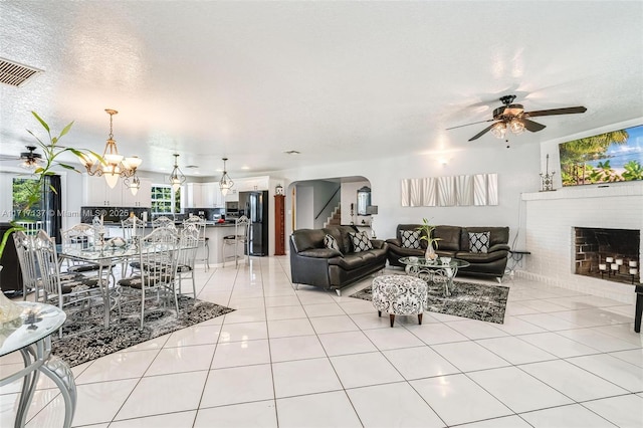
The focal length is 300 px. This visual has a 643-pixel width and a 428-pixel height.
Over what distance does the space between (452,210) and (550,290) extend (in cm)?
231

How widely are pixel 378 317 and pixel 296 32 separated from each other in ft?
9.85

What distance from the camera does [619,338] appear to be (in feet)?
9.68

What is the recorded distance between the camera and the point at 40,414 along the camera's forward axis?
6.15ft

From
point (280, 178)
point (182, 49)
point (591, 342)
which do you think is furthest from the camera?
point (280, 178)

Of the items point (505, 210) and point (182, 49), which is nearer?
point (182, 49)

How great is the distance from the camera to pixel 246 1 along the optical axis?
5.89 feet

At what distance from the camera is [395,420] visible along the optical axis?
5.87 ft

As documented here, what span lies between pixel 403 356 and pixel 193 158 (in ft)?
20.2

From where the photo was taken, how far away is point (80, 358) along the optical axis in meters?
2.53

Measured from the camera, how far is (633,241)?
4.29m

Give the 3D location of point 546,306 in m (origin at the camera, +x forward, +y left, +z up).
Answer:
(3.91, -2.97, -1.23)

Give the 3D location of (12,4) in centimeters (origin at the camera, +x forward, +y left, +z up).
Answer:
(181, 189, 128)

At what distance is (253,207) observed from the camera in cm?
846

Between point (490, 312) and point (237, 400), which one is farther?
point (490, 312)

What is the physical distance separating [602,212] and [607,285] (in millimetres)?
1098

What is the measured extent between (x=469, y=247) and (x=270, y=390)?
4919mm

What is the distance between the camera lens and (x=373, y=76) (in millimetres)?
2814

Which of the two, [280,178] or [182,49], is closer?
[182,49]

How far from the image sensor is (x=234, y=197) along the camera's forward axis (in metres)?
9.18

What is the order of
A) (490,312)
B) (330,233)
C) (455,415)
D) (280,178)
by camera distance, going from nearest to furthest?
(455,415)
(490,312)
(330,233)
(280,178)

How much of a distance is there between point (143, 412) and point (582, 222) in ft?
20.2

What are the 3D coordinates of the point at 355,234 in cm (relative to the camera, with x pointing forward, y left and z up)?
(579, -66, -40)
